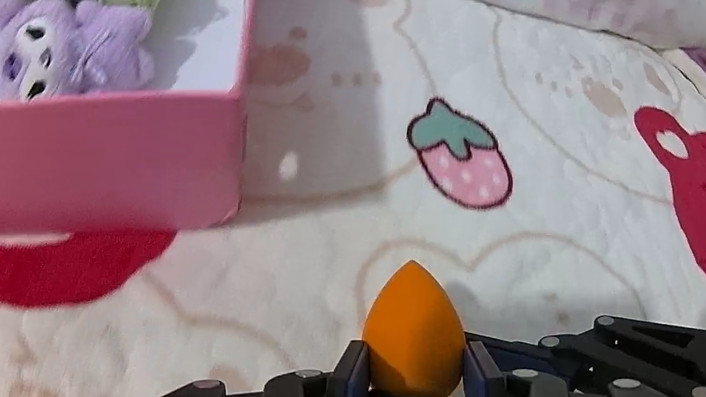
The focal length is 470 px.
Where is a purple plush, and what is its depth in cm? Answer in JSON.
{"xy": [53, 49], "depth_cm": 17.9}
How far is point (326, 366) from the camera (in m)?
0.214
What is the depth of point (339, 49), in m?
0.291
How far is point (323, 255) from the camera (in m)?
0.236
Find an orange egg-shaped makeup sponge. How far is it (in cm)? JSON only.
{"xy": [415, 337], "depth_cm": 15.4}
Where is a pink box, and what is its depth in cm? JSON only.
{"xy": [157, 156], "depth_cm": 15.3}
